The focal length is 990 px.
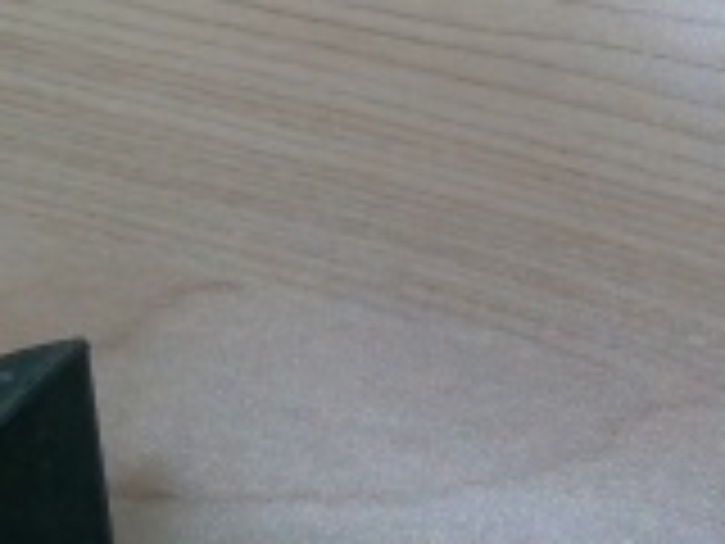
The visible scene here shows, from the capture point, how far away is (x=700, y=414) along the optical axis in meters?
0.104

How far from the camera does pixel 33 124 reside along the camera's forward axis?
0.134 meters

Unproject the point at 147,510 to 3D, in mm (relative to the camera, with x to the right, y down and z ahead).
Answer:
(-22, 25, 106)

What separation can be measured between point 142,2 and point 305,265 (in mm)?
49

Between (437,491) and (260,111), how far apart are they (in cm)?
5.6

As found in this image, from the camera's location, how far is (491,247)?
0.117m

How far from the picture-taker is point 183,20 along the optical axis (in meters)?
0.140

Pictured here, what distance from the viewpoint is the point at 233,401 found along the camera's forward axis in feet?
0.365

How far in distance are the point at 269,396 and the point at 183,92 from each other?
4.6 cm

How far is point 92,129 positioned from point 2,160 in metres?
0.012

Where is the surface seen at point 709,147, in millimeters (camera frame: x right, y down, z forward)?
(44, -16, 121)

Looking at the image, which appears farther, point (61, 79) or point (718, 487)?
point (61, 79)

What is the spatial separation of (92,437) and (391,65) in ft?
0.222

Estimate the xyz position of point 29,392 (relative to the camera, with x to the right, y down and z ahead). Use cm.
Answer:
(-2.5, 0.9, 7.9)

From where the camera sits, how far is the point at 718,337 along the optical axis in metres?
0.108

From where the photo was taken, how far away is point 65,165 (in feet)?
0.427

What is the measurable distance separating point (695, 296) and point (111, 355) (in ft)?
0.222

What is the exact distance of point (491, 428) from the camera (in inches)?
4.17

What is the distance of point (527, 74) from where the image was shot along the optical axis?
13.0 centimetres
